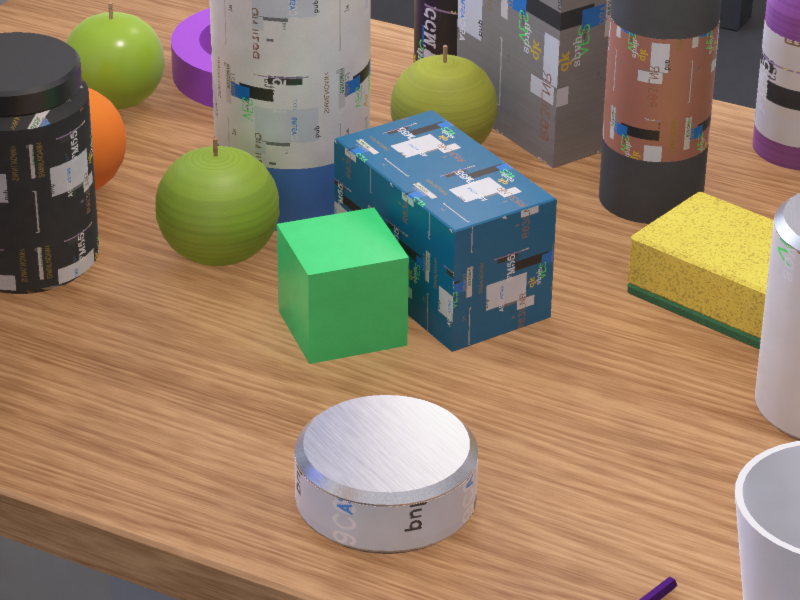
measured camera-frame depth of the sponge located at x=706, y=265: 4.0 feet.
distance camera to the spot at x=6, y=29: 5.0 feet.
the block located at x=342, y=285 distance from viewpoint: 3.9 feet.
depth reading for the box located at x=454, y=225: 3.9 feet.
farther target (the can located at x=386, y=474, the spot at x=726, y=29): The spot at x=726, y=29.
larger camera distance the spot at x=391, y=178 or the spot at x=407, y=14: The spot at x=407, y=14.
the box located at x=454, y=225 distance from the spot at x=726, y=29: 6.4 feet.
